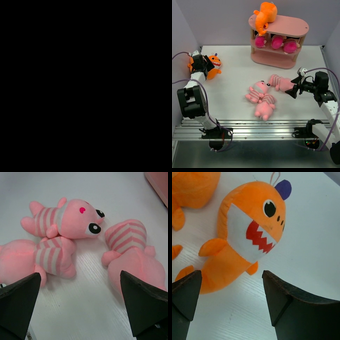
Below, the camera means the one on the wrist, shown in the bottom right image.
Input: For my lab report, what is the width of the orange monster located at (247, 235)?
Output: About 94 millimeters, judging by the image.
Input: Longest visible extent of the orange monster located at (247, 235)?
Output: My estimate is 177 millimeters.
